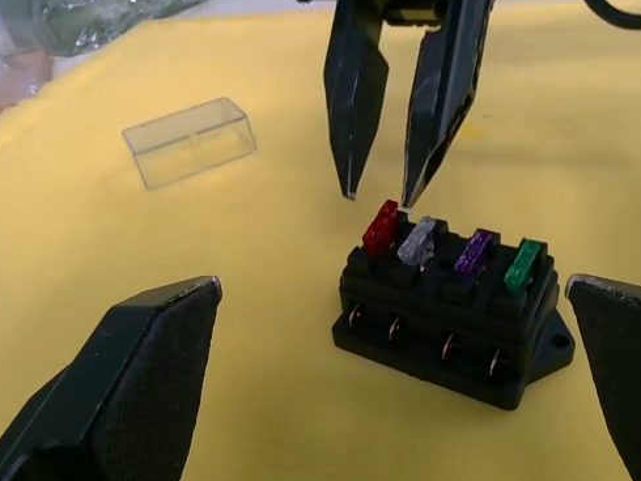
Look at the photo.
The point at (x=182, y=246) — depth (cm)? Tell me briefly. I'd say 24.1 centimetres.
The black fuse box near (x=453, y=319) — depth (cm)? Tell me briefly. I'd say 15.0 centimetres.
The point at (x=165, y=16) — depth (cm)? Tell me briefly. I'd say 63.1 centimetres.
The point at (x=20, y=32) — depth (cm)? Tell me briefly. I'd say 57.7 centimetres.
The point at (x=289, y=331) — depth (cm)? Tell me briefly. I'd say 18.6 centimetres.
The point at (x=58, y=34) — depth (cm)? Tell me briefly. I'd say 55.0 centimetres.
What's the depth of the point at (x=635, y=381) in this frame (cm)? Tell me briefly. 7.6 centimetres, roughly.
